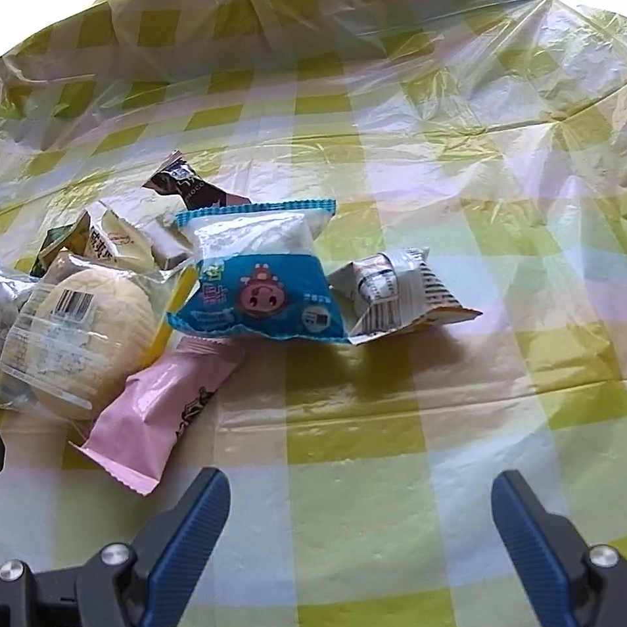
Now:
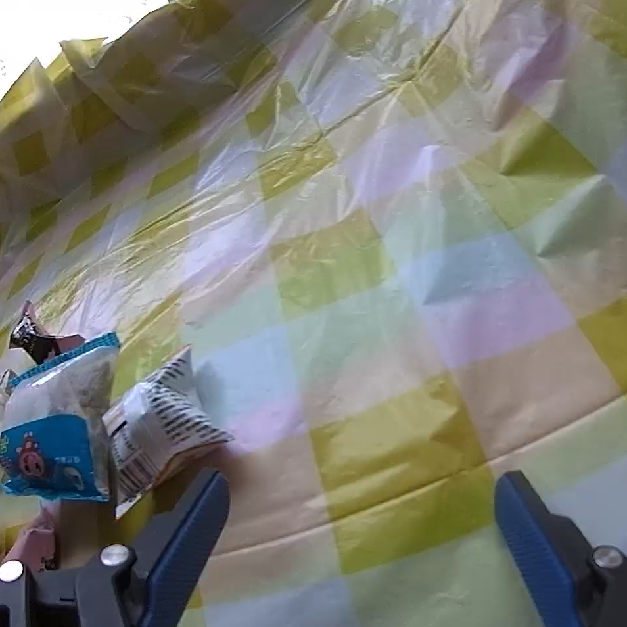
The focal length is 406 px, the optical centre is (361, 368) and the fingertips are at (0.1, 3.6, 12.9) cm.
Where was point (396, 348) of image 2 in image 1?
[567, 298]
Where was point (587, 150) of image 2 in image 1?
out of view
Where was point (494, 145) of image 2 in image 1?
[620, 195]
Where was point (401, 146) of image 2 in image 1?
[555, 168]
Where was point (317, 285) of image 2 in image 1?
[504, 239]
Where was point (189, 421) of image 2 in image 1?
[444, 291]
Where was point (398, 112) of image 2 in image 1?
[551, 141]
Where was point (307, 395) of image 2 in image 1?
[510, 309]
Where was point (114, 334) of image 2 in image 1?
[332, 203]
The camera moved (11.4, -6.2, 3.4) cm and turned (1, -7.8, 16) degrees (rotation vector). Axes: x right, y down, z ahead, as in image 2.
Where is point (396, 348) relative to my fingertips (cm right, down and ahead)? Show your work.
Match in image 1: (567, 298)
Lens distortion: too large to triangulate
Estimated depth ≈ 15.4 cm
Right of the camera = (x - centre x) × depth / focal length = (396 - 361) × 15.4 / 406 = 1.3 cm
Down from the camera = (y - centre y) × depth / focal length = (348 - 368) × 15.4 / 406 = -0.8 cm
From the fingertips = (right, down, depth) - fingertips = (1.3, -0.8, 15.4) - (0.1, 3.6, 12.9) = (1.2, -4.4, 2.5) cm
Between the fingers? no
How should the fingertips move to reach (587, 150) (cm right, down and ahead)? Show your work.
Match in image 1: out of view, so can't triangulate
Estimated depth ≈ 14.8 cm
Right of the camera ≈ 10.6 cm
Down from the camera ≈ -10.2 cm
From the fingertips = (right, down, depth) - fingertips = (10.6, -10.2, 14.8) - (0.1, 3.6, 12.9) = (10.5, -13.8, 1.9) cm
Between the fingers? no
